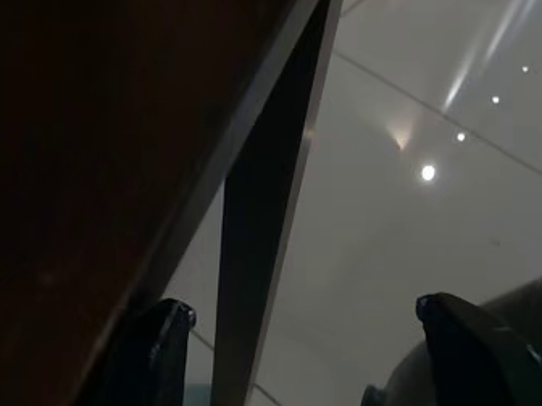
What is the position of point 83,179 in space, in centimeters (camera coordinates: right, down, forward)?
(-3.0, -0.4, 10.3)

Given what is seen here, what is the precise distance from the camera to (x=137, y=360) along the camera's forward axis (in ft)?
0.260

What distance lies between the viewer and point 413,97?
3.092 feet

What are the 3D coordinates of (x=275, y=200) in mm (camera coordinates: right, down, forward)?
(2, -1, 383)

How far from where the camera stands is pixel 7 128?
10.9 cm

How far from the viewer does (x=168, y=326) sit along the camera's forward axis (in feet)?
0.290

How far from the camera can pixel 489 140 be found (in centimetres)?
92.5

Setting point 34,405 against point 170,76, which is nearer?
point 34,405

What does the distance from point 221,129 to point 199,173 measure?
1.0 centimetres

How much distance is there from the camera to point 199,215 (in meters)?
0.114

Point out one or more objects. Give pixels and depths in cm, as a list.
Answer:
- table leg (270, 197): 38.3 cm

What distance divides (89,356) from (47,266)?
0.016 metres

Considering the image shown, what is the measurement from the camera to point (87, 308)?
88mm

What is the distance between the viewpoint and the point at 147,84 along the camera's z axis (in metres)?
0.117

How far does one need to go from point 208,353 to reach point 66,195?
68.3 cm
